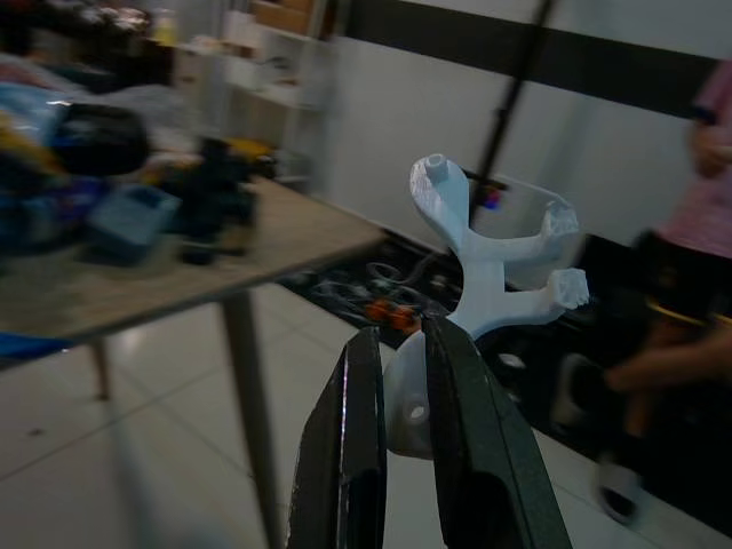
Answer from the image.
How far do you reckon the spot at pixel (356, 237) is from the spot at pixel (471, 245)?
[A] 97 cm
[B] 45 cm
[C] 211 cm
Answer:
B
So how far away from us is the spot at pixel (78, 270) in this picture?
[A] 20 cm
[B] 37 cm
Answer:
B
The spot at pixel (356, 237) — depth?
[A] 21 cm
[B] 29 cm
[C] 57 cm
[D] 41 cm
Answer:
C
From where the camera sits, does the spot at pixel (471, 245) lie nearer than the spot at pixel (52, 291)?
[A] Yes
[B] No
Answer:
A
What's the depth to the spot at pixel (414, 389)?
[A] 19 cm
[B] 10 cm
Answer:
B
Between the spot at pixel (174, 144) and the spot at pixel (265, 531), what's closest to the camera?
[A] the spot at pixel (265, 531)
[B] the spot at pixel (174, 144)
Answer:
B
